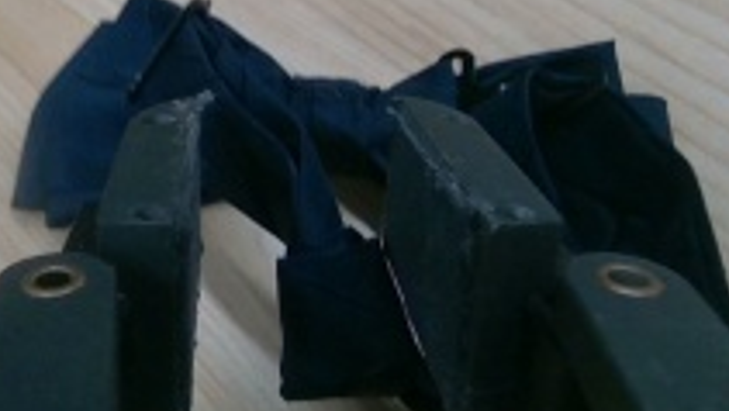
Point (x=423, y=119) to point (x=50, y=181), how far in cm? It comes to 7.1 cm.
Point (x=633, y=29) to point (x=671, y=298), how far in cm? It comes to 10.5 cm.
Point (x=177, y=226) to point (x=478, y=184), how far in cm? It comes to 3.1 cm.
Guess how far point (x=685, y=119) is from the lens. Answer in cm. About 15.2 cm.
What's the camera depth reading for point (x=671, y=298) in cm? Looks like 7.3 cm.
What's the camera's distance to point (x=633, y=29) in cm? Close to 16.4 cm.
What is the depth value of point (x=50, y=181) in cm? I'd estimate 12.7 cm.
